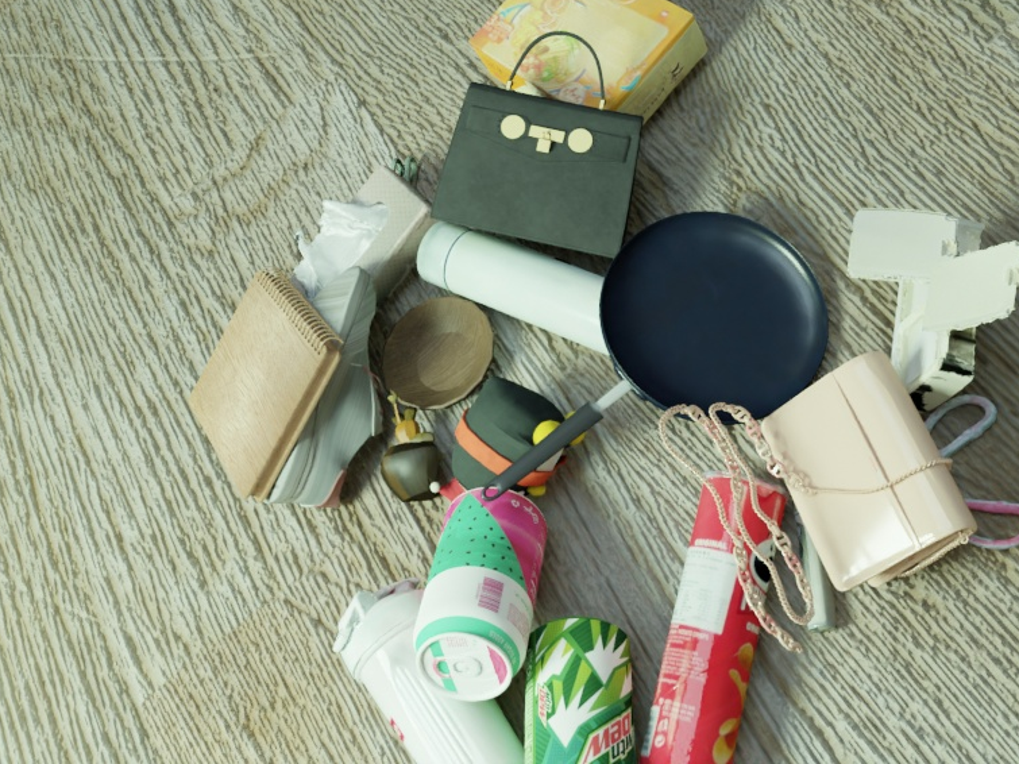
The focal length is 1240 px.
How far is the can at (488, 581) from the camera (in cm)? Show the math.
Opposite edges: (506, 491), (456, 700)
Real size parallel to the image plane ≈ 17.4 cm
Size in pixels = √((506 − 456)² + (700 − 491)²) = 215 px
Depth = focal length × real size / size in pixels = 1240 × 17.4 / 215 = 100.4 cm
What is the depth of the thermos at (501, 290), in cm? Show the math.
Opposite edges: (420, 241), (599, 314)
Real size parallel to the image plane ≈ 18.2 cm
Size in pixels = √((599 − 420)² + (314 − 241)²) = 193 px
Depth = focal length × real size / size in pixels = 1240 × 18.2 / 193 = 116.9 cm
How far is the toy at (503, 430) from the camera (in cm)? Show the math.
Opposite edges: (450, 450), (566, 450)
Real size parallel to the image plane ≈ 10.2 cm
Size in pixels = 566 − 450 = 116 px
Depth = focal length × real size / size in pixels = 1240 × 10.2 / 116 = 109.0 cm
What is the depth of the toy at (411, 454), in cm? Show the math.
Opposite edges: (416, 408), (404, 502)
Real size parallel to the image plane ≈ 8.7 cm
Size in pixels = √((416 − 404)² + (502 − 408)²) = 95 px
Depth = focal length × real size / size in pixels = 1240 × 8.7 / 95 = 113.6 cm
